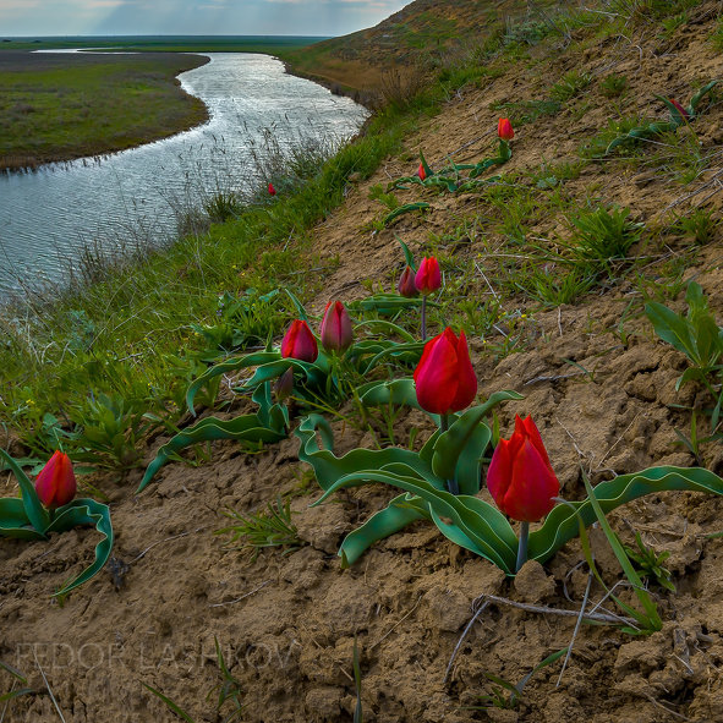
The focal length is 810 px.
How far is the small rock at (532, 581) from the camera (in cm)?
49.4
